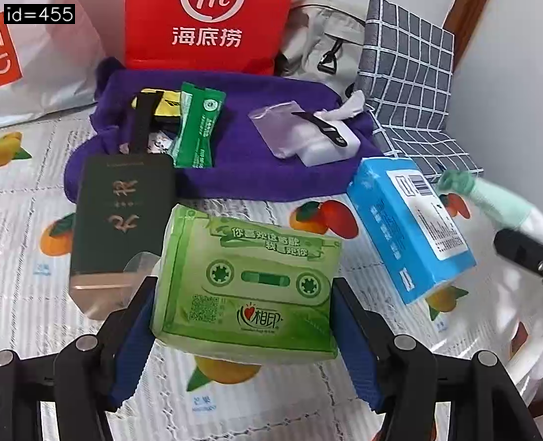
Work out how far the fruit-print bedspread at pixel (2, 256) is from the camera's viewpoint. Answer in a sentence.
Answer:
It's roughly 7.7 inches from the lens.
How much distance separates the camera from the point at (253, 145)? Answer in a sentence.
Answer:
The depth is 14.5 inches.
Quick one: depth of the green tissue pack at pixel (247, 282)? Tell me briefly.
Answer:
Looks like 4.3 inches.
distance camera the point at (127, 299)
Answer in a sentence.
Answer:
I'd estimate 7.2 inches.
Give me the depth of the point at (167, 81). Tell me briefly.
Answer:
Roughly 14.7 inches from the viewpoint.
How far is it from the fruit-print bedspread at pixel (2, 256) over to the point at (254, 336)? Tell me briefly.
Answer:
Roughly 10.1 inches in a straight line.
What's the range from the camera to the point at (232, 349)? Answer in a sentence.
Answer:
The camera is 3.9 inches from the point at (232, 349).
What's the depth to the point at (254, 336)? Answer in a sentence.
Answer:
It's roughly 4.0 inches from the lens.
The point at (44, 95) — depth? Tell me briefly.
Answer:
10.7 inches, roughly.
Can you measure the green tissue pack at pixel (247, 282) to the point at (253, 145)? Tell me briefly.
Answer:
Best guess: 11.2 inches.
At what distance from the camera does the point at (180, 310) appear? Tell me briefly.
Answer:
Roughly 3.8 inches.
